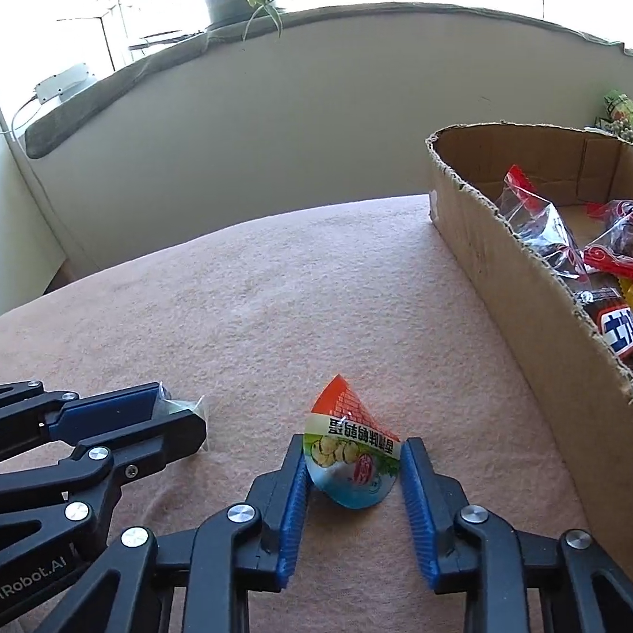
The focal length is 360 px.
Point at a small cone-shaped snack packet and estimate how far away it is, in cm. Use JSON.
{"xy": [350, 459], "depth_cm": 10.7}
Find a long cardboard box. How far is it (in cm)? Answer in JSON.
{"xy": [552, 362], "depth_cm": 10.3}
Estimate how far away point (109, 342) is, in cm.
18.5
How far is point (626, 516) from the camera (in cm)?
6.9
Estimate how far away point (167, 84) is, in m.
0.388
